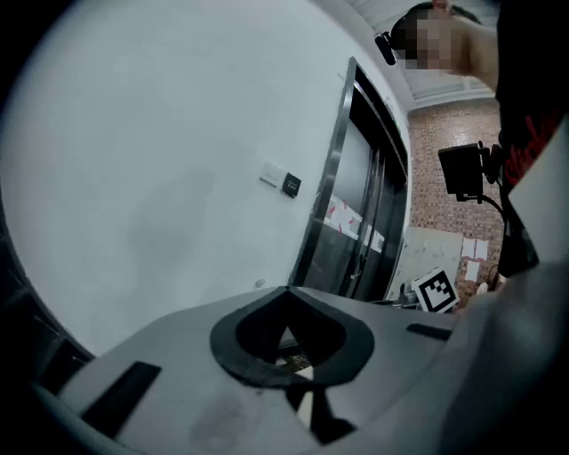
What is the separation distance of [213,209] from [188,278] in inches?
10.46

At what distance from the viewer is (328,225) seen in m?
1.005

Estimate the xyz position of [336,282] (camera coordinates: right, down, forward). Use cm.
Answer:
(48.3, 52.7, 116.9)

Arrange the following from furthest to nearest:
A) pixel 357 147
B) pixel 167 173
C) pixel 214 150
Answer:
pixel 357 147 → pixel 214 150 → pixel 167 173

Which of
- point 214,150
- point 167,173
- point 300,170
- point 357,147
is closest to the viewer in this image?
point 167,173

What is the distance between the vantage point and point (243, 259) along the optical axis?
512 mm

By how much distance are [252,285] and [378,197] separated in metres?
1.671

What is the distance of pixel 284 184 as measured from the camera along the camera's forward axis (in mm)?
573

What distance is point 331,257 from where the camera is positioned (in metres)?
1.074

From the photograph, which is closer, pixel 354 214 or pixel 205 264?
pixel 205 264

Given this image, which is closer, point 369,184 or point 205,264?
point 205,264

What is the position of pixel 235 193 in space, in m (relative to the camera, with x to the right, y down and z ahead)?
(-0.186, -0.124, 0.473)

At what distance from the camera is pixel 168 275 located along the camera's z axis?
35.9cm

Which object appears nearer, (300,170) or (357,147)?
(300,170)

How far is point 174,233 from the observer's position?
0.369 meters

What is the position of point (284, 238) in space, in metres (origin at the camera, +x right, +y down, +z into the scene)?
(-0.002, 0.055, 0.610)

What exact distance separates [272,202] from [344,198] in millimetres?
789

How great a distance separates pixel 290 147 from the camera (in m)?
0.581

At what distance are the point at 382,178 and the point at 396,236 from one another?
0.880 metres

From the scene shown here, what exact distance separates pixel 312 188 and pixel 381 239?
1.574m

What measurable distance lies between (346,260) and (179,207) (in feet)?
4.331

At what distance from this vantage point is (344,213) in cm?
111.1

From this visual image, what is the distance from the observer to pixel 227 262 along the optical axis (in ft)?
1.568
